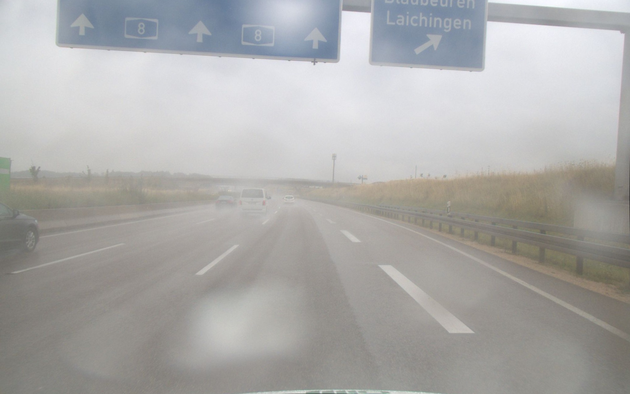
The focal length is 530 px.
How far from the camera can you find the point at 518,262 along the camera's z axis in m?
12.5

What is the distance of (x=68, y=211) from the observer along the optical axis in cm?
2355

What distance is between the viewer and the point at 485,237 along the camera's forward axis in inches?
770

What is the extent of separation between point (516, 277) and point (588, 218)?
36.5 feet

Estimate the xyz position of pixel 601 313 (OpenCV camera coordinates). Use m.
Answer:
(3.69, 1.49, 6.93)

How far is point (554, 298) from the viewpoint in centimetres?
807

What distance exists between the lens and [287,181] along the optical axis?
58.2 feet

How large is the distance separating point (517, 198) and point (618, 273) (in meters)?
18.3

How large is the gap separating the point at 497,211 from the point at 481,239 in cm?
1106

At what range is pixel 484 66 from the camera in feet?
57.4

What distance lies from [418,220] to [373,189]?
16652mm

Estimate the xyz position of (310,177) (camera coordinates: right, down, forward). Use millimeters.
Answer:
(-337, -529, 17943)

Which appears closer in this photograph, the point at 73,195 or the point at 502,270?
the point at 502,270

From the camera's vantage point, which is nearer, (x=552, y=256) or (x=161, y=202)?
(x=552, y=256)

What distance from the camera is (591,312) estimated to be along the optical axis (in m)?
7.01

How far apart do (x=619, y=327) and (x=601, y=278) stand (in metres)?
4.58

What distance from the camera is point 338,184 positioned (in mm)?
17877

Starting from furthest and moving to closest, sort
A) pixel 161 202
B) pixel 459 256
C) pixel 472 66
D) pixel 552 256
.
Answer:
pixel 161 202
pixel 472 66
pixel 552 256
pixel 459 256

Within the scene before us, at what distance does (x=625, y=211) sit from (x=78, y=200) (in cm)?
2338

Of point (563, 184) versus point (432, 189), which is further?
point (563, 184)

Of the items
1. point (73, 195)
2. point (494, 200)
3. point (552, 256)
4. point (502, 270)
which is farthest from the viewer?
point (494, 200)

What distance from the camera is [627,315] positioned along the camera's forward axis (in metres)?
6.82

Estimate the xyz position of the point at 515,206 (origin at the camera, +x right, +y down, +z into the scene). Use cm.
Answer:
(1022, 61, 2777)
